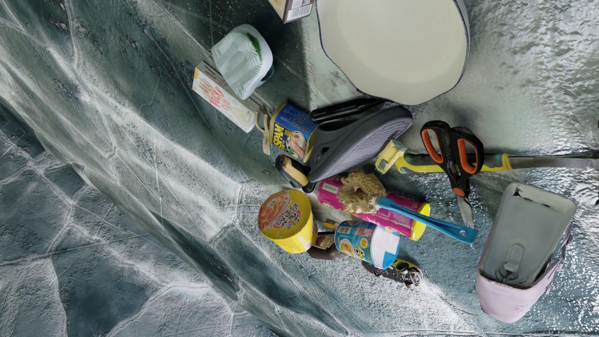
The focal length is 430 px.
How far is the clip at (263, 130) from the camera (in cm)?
88.3
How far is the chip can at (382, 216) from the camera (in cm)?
82.9
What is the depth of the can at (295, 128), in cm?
81.8
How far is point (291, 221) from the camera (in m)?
1.004
